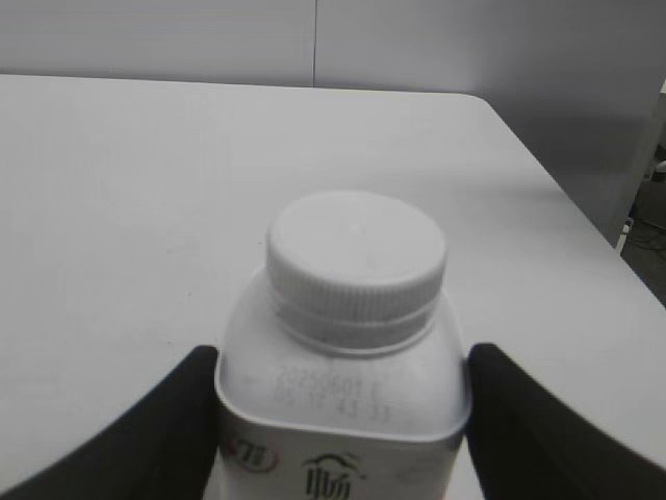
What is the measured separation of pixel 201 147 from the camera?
43.5 centimetres

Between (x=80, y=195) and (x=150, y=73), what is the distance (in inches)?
10.08

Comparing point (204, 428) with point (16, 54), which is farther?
point (16, 54)

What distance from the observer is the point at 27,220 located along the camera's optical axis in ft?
1.084

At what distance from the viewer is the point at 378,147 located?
0.455 metres

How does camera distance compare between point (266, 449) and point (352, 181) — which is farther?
point (352, 181)

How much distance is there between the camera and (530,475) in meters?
0.086

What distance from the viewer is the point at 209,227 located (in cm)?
33.6

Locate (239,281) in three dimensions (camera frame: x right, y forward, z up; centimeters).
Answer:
(-5.3, 29.2, -2.8)

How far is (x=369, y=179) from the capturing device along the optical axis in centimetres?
40.5

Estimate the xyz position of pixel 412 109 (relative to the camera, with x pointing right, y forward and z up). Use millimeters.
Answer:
(84, 539, 130)

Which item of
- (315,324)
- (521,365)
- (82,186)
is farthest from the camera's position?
(82,186)

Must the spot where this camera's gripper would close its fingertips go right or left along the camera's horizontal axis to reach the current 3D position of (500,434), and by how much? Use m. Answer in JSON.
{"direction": "right", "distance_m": 0.029}

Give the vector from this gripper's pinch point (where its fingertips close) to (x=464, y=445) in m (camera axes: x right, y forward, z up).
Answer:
(0.051, 0.092, -0.052)

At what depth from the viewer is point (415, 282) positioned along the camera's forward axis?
0.097 m

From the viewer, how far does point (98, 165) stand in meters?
0.398

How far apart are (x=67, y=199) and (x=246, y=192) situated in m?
0.121

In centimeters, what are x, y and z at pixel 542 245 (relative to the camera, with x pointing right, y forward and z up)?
(13.9, 34.1, -0.8)

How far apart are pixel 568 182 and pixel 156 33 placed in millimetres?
522

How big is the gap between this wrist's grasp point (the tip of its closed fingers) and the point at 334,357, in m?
0.020

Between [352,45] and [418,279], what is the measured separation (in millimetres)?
509

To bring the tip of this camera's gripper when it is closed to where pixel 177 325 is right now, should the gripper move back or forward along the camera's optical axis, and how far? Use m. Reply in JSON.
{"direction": "forward", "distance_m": 0.141}

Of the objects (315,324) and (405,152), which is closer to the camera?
(315,324)

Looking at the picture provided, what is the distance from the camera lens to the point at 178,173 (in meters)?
0.395

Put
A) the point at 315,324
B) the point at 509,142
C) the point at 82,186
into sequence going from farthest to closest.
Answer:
the point at 509,142
the point at 82,186
the point at 315,324

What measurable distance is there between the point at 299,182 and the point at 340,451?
304 mm

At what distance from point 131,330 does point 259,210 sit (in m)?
0.128
